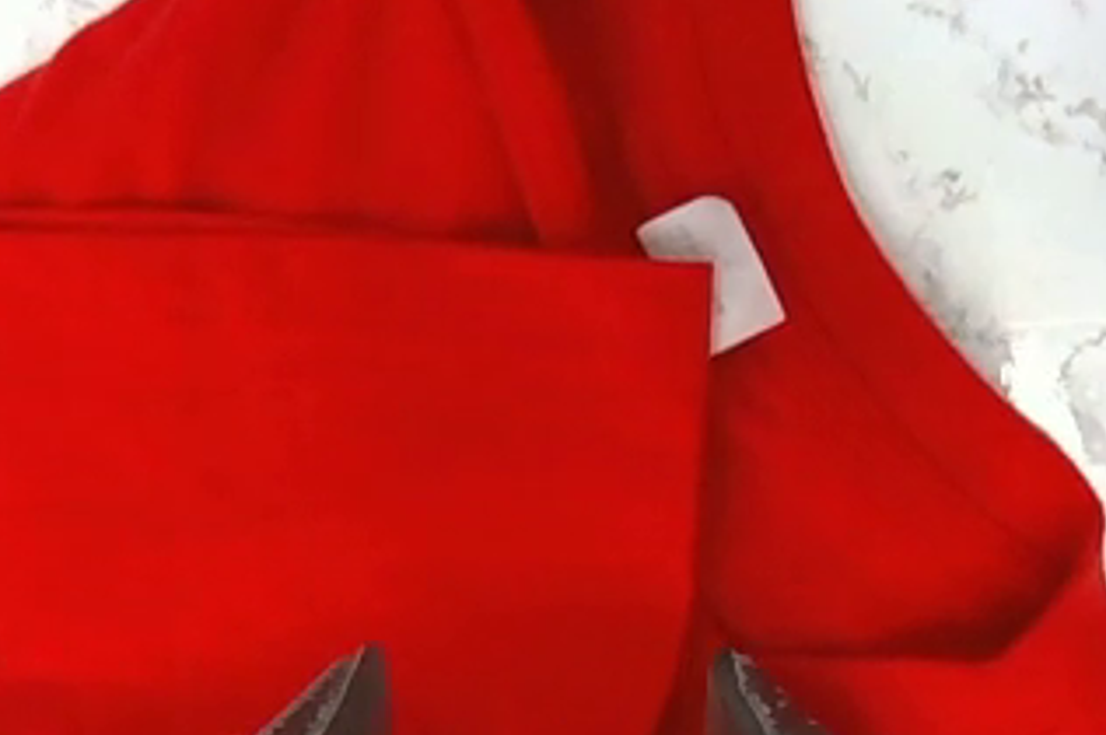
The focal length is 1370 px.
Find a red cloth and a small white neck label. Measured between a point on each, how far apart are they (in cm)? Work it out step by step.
Red cloth: at (260, 351), depth ≈ 25.5 cm
Small white neck label: at (701, 229), depth ≈ 23.1 cm
Gap in the image plane ≈ 8.2 cm
Depth gap = 25.5 − 23.1 = 2.4 cm
Straight-line distance = √(gap in the image plane² + depth gap²) = √(8.2² + 2.4²) = 8.5 cm
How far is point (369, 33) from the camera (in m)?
0.240
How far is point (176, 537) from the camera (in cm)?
26.8
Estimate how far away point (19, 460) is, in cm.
27.3
